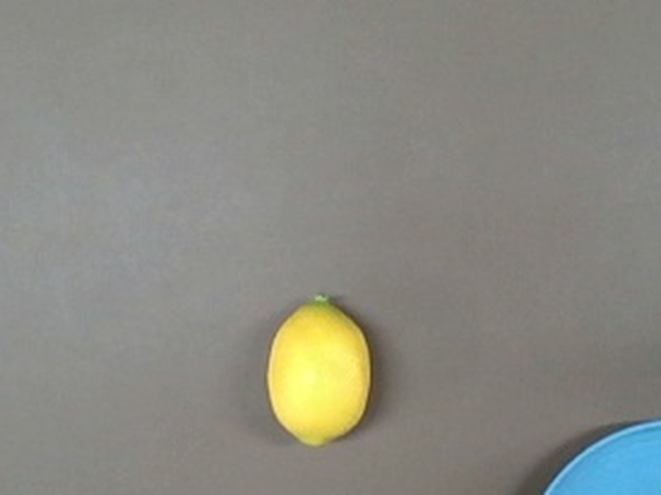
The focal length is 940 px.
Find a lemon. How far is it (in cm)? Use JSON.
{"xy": [323, 371], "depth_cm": 54.3}
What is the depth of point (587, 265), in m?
0.605
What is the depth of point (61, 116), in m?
0.606
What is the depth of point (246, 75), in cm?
59.9
